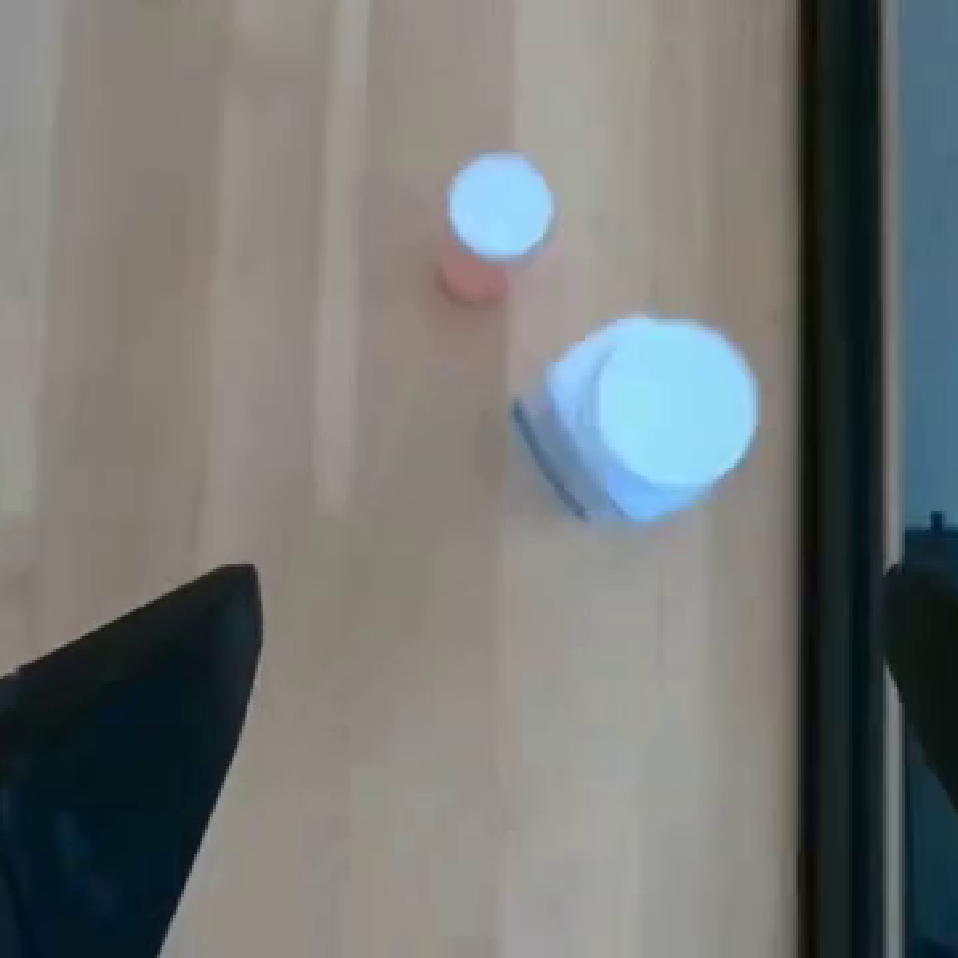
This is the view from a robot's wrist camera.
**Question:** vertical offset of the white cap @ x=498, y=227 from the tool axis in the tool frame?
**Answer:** 1.5 in up

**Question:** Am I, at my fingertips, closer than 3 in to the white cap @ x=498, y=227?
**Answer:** no

